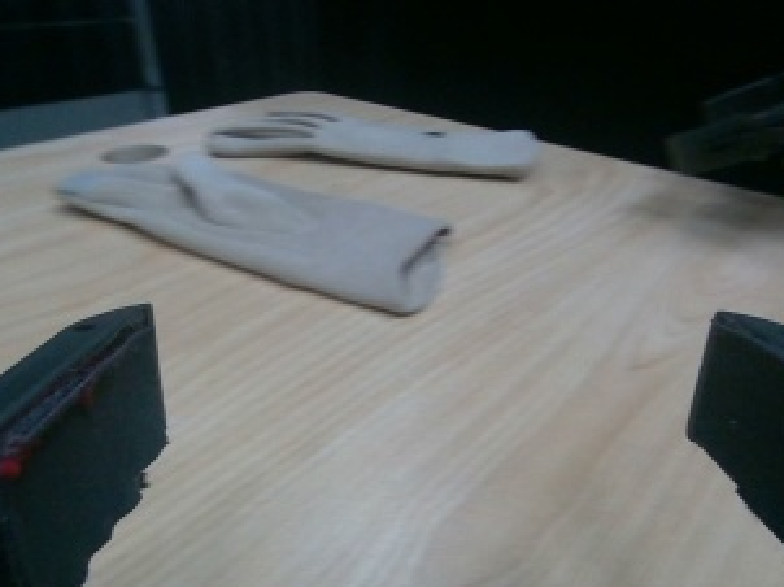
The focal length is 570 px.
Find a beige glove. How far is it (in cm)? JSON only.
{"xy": [497, 154], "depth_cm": 39.6}
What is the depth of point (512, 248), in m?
0.301
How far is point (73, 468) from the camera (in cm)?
6.9
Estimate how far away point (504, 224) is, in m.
0.327
